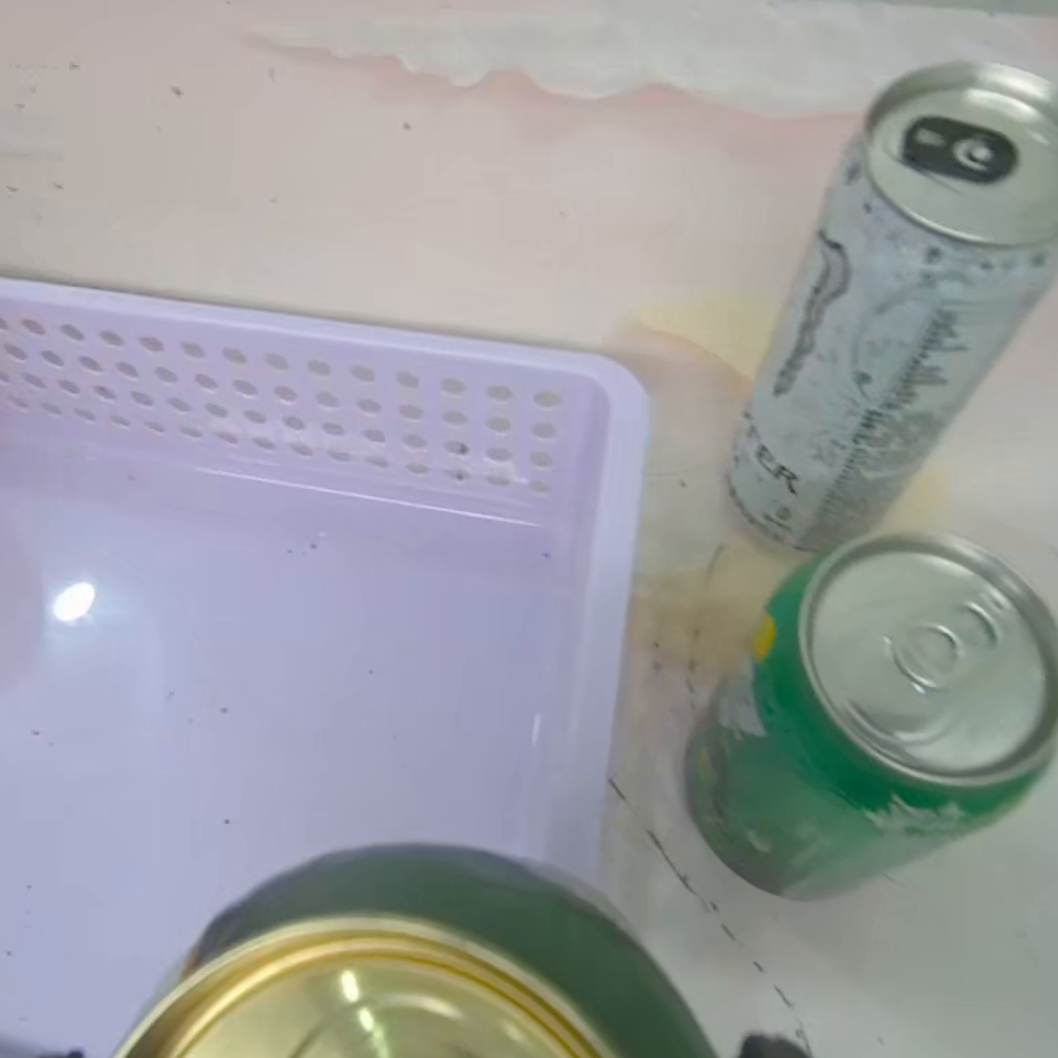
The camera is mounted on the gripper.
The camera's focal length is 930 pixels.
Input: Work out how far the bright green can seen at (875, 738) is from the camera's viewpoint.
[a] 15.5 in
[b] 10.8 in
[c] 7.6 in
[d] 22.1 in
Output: [c]
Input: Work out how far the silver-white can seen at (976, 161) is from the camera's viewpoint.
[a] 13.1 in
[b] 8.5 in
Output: [b]
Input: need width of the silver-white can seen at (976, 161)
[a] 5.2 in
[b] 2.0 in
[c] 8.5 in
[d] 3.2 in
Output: [b]
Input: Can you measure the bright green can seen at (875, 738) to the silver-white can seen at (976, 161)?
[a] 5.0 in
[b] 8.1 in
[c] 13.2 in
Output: [a]
